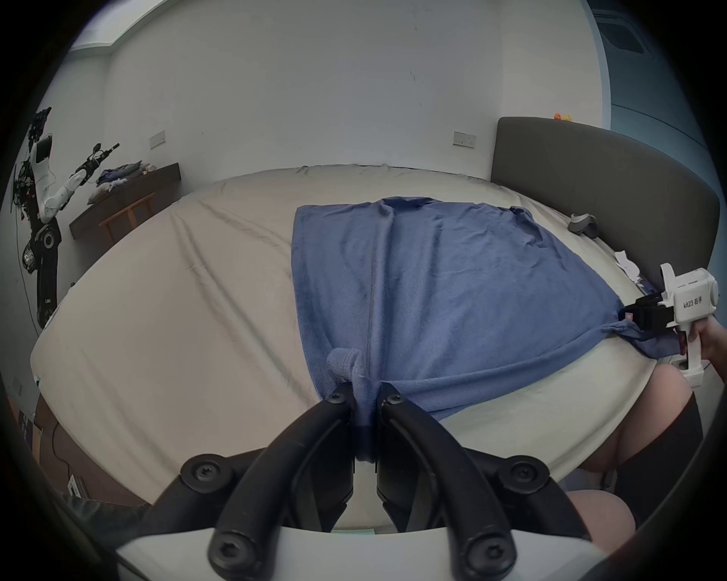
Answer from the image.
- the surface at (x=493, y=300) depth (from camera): 23.4 centimetres
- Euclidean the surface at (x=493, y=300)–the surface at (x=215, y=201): 88.5 centimetres
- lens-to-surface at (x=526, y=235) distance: 36.3 centimetres
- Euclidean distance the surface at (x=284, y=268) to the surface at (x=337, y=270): 7.6 centimetres
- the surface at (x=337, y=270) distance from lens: 27.1 centimetres
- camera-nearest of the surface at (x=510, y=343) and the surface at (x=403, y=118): the surface at (x=510, y=343)
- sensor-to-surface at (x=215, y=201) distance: 63.4 centimetres
